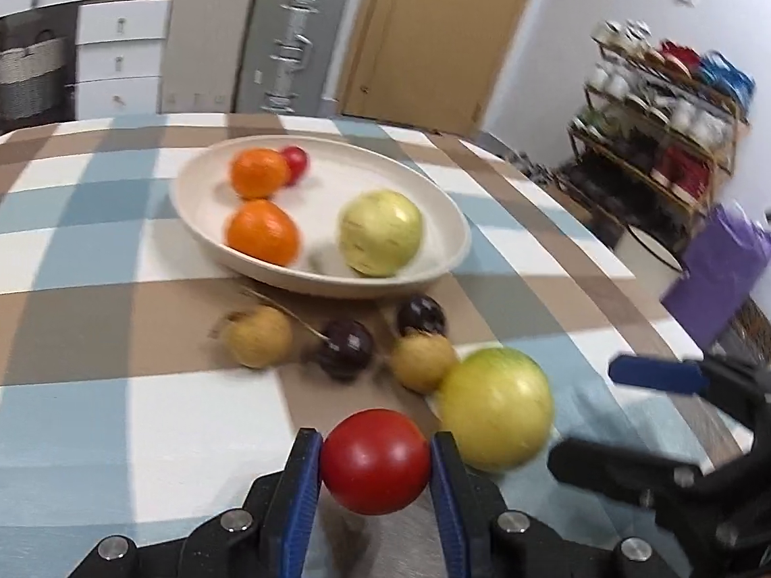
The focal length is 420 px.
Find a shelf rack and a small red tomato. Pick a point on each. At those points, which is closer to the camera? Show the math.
Shelf rack: pixel (655, 113), depth ≈ 113.0 cm
Small red tomato: pixel (375, 461), depth ≈ 10.6 cm
Compare the depths: 10.6 < 113.0
Closer to the camera: small red tomato
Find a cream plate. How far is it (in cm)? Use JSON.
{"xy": [446, 208], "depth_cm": 30.3}
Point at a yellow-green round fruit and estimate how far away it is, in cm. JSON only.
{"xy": [494, 408], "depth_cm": 15.4}
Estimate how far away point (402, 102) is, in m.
2.636
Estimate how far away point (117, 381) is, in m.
0.160
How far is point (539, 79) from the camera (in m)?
2.370
